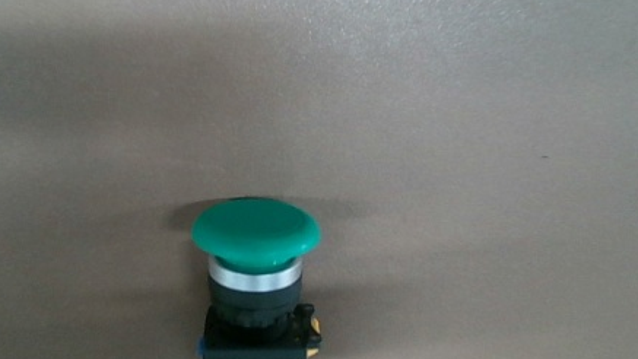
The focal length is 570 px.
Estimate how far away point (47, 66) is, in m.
0.177
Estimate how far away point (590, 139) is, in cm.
19.6
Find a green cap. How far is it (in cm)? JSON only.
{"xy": [254, 235], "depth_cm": 17.0}
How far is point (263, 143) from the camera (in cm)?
18.8
